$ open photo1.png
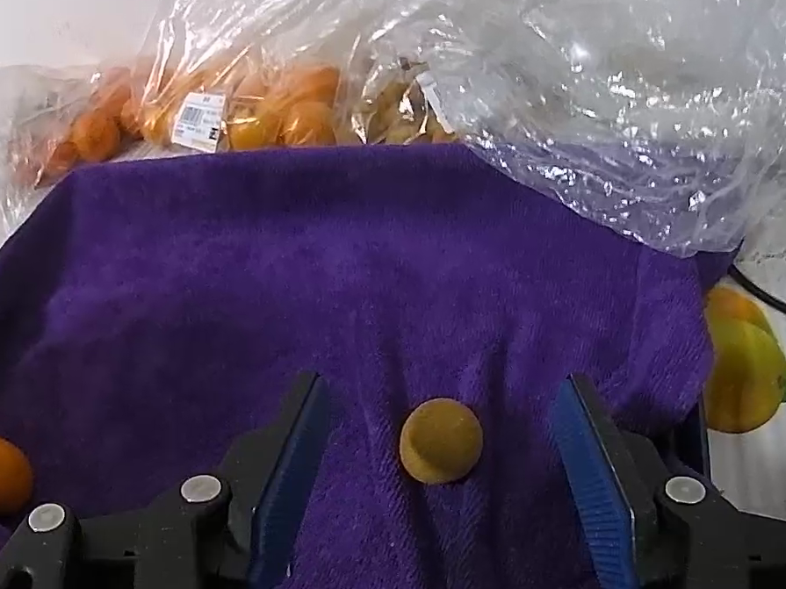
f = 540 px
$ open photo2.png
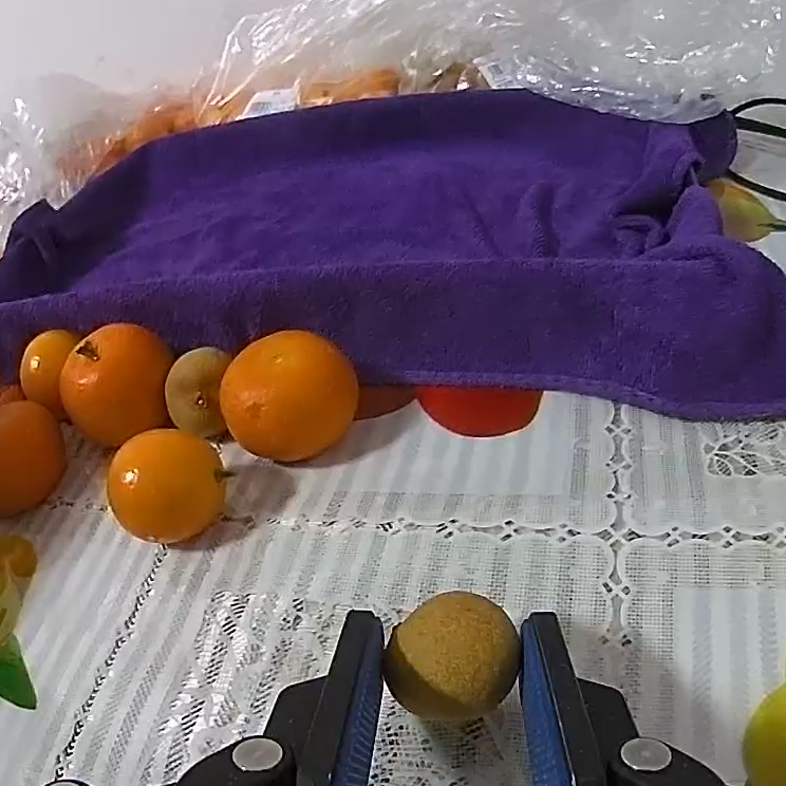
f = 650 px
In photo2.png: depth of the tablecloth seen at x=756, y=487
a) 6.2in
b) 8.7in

a)

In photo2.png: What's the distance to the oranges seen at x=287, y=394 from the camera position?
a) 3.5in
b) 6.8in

b)

